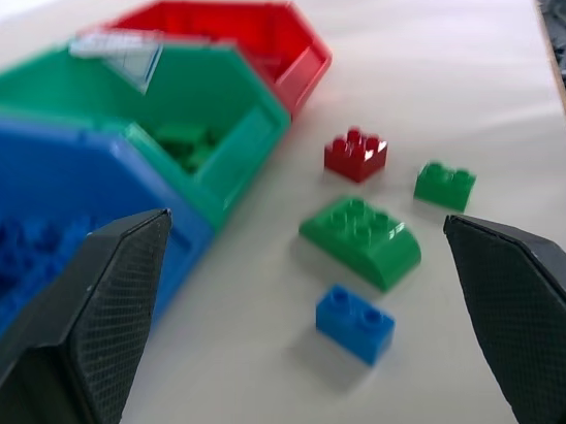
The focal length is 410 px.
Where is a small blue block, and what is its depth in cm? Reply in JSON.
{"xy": [346, 318], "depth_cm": 17.5}
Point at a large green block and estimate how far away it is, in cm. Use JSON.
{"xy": [190, 147], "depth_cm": 27.9}
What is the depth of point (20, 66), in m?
0.272
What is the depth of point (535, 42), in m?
0.453
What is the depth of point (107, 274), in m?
0.067
